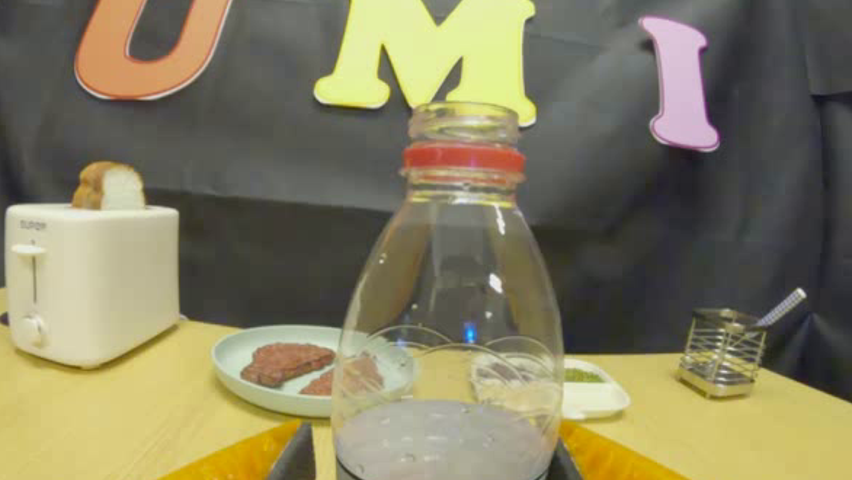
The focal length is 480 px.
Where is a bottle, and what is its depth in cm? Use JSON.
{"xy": [448, 358], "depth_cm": 10.0}
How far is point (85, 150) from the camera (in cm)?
59.0
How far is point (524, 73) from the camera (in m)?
0.720
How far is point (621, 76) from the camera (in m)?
0.741
